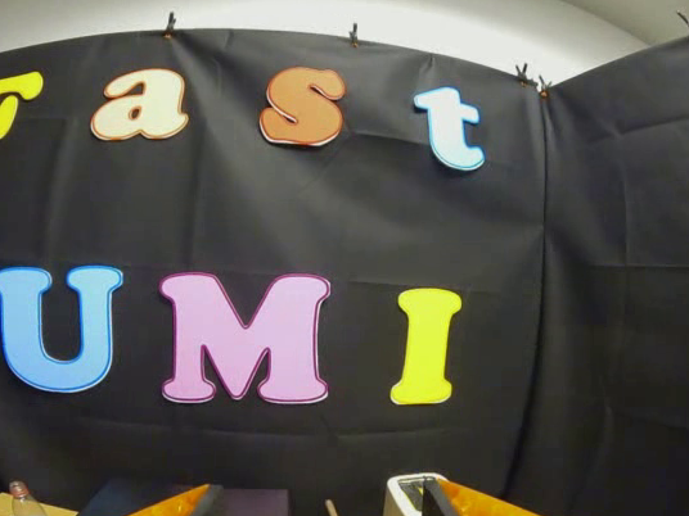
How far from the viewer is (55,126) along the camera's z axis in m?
0.72

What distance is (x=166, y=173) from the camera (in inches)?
30.00

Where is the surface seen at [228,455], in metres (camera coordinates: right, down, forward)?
(-0.233, 0.448, 0.716)

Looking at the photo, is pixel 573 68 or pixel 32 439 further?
pixel 573 68

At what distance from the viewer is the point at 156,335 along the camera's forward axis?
2.377 feet

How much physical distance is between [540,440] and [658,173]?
692mm

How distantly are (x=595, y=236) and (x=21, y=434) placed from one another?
1.33 m

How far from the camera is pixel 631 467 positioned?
543mm

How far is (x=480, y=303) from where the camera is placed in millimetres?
833

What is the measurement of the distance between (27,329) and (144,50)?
77.2cm

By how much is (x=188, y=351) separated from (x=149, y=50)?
79.9 cm

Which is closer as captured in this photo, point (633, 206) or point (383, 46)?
point (633, 206)

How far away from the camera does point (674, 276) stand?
1.827 feet

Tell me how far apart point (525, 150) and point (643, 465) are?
2.635ft

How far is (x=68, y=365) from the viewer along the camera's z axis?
2.224 feet

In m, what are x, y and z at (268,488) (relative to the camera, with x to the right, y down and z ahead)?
(-0.156, 0.543, 0.720)

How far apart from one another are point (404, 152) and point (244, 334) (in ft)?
1.72

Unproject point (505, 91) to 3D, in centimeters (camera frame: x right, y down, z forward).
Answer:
(38.6, -46.8, 86.6)

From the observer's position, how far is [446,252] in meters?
0.83

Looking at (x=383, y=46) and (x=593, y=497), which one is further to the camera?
(x=383, y=46)

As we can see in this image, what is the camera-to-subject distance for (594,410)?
67.0 cm
